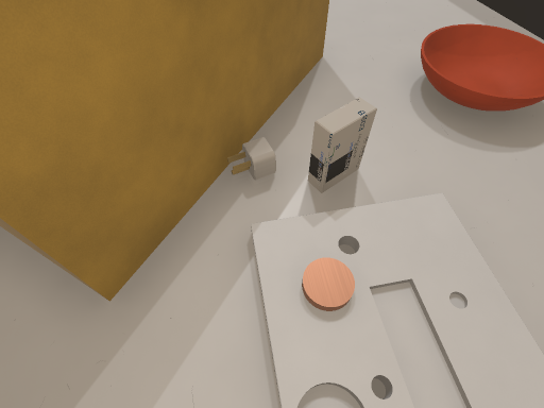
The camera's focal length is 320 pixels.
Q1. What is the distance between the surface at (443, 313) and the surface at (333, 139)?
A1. around 0.145 meters

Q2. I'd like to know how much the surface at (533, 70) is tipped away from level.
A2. around 52°

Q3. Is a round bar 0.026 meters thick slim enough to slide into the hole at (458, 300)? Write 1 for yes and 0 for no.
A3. 0

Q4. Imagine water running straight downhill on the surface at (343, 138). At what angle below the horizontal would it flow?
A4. around 90°

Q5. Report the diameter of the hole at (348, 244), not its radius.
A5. around 0.016 meters

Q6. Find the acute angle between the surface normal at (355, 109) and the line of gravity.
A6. around 0°

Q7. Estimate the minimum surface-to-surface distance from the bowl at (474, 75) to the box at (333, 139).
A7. around 0.127 meters

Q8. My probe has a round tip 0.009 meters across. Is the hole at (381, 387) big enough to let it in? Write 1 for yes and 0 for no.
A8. 1

